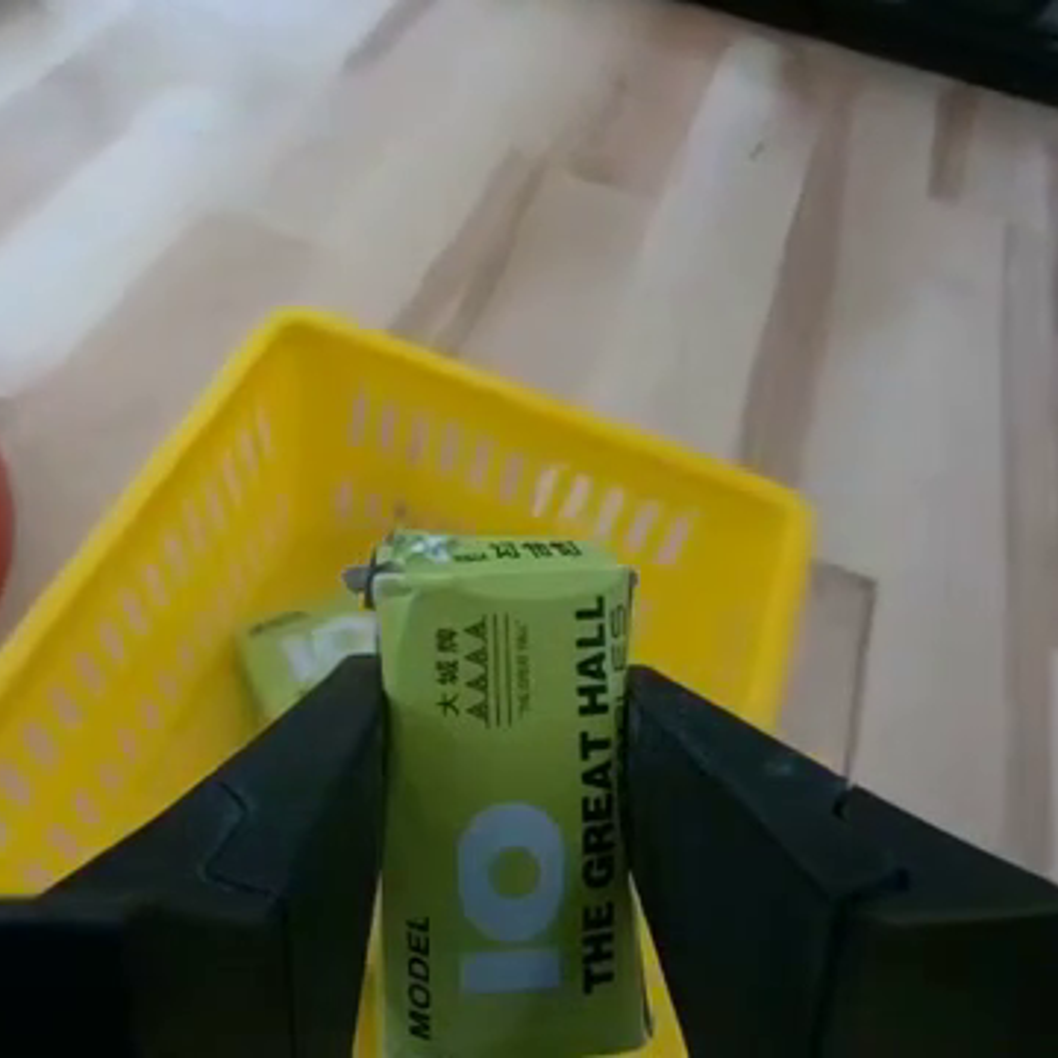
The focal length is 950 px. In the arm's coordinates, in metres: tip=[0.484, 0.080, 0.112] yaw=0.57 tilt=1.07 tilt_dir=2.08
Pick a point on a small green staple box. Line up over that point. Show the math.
Small green staple box: pixel (504, 771)
Going straight down, the gripper lands at: (501, 704)
Gap right in the picture ≈ -0.002 m
Gap up in the picture ≈ -0.012 m
Picture right, in the arm's axes = (cos(yaw), sin(yaw)) = (cos(0.57), sin(0.57)) = (0.842, 0.540)
Picture up, in the arm's axes = (-sin(yaw), cos(yaw)) = (-0.540, 0.842)
Move = gap right × picture right + gap up × picture up = -0.002 × (0.842, 0.540) + (-0.012) × (-0.540, 0.842) = (0.005, -0.011) m
New position = tip + move = (0.484, 0.080) + (0.005, -0.011) = (0.489, 0.069) m
Distance to move = √(0.005² + (-0.011)²) = 0.012 m
Already lined up (within 0.02 m)? 0.012 < 0.02, so yes
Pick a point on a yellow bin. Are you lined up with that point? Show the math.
Yellow bin: pixel (201, 559)
Going straight down, the gripper lands at: (501, 704)
Gap right in the picture ≈ -0.047 m
Gap up in the picture ≈ 0.067 m
Picture right, in the arm's axes = (cos(yaw), sin(yaw)) = (cos(0.57), sin(0.57)) = (0.842, 0.540)
Picture up, in the arm's axes = (-sin(yaw), cos(yaw)) = (-0.540, 0.842)
Move = gap right × picture right + gap up × picture up = -0.047 × (0.842, 0.540) + 0.067 × (-0.540, 0.842) = (-0.076, 0.031) m
New position = tip + move = (0.484, 0.080) + (-0.076, 0.031) = (0.408, 0.111) m
Distance to move = √((-0.076)² + 0.031²) = 0.082 m
Lined up (within 0.02 m)? 0.082 ≥ 0.02, so no
